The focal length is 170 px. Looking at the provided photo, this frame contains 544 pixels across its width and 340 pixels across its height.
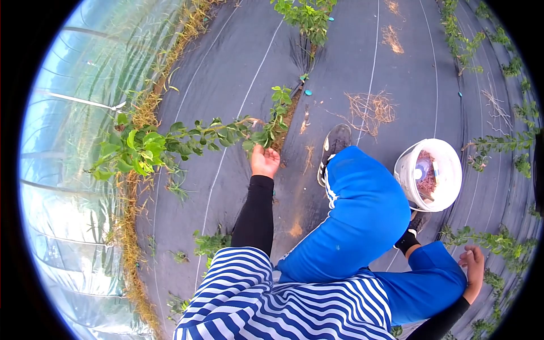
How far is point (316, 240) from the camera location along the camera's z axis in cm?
31.6

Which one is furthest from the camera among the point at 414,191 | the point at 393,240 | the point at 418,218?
the point at 418,218

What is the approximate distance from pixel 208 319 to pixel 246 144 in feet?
1.727

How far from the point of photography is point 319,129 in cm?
69.4

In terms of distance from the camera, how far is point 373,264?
630 mm

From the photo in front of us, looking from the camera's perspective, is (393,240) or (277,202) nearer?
(393,240)

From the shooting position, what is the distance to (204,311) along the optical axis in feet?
0.470

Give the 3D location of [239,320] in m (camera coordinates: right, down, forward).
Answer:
(-0.051, 0.170, 0.141)

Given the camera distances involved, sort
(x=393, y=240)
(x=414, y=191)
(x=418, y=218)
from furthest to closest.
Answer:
(x=418, y=218) → (x=414, y=191) → (x=393, y=240)

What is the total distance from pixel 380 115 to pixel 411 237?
534mm

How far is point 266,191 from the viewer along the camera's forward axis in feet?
1.464

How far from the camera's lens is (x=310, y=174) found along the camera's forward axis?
2.319 feet

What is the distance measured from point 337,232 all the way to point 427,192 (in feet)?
1.839

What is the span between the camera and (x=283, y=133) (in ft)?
2.376

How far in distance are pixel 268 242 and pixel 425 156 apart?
26.33 inches

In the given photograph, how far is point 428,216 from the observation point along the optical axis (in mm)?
533

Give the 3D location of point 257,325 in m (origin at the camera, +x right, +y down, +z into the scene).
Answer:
(-0.031, 0.186, 0.149)

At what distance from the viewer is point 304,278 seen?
33.7 centimetres

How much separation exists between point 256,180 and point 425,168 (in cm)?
54.5

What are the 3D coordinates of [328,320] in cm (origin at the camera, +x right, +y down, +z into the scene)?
(6.4, 21.0, 17.5)

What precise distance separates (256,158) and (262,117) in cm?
28.5
